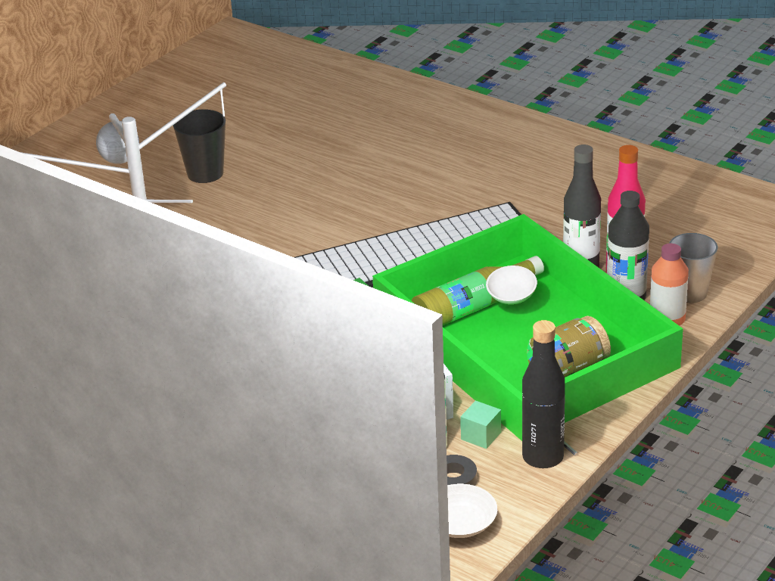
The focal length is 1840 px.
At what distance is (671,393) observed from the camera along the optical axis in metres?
2.787

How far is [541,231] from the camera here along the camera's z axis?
9.870 feet

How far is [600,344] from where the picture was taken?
2.772 meters

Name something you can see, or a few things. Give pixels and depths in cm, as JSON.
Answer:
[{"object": "bowl", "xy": [511, 284], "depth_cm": 293.5}, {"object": "cube", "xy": [480, 424], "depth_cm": 266.2}]

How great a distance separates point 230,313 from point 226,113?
1.289 meters

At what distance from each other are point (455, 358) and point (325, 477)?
19.33 inches

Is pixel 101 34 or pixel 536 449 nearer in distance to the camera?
pixel 536 449

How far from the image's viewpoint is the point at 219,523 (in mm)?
2548

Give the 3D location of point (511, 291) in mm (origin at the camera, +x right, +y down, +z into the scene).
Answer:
(198, 2, 2924)

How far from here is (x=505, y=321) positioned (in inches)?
115.40

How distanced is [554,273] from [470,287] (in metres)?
0.176

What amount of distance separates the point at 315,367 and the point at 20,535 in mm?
880

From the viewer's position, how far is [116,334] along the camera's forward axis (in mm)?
2467

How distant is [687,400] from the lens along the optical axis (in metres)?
3.795

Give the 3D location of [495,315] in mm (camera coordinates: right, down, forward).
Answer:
(173, 39, 2947)

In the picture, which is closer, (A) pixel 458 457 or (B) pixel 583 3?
(A) pixel 458 457

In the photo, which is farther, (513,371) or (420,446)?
(513,371)

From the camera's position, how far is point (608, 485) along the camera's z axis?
11.783 ft
